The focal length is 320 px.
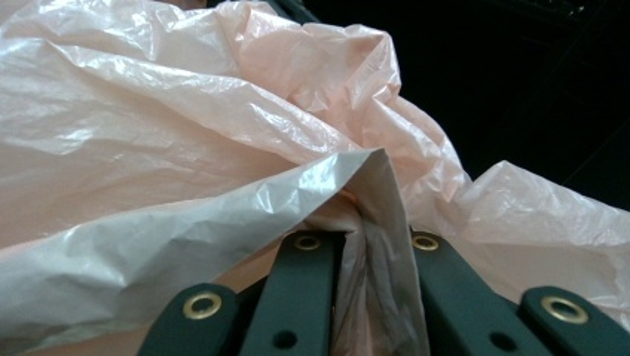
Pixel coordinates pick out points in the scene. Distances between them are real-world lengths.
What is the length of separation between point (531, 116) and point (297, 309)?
1502 millimetres

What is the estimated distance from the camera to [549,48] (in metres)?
1.124

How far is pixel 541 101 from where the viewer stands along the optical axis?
3.993ft

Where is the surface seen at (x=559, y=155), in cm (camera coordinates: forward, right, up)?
(124.3, 95.0, 8.8)

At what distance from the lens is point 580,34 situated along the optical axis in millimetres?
1068

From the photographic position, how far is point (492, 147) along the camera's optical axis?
1.368 m

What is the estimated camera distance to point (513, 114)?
4.210 ft

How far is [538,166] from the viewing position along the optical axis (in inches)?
51.72

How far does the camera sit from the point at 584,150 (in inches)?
45.94

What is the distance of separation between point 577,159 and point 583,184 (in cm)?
9.7

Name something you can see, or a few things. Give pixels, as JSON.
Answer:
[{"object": "pink bag", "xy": [372, 223]}]

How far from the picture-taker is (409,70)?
4.113 feet

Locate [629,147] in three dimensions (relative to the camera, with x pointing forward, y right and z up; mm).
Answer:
(1072, 1050, 101)
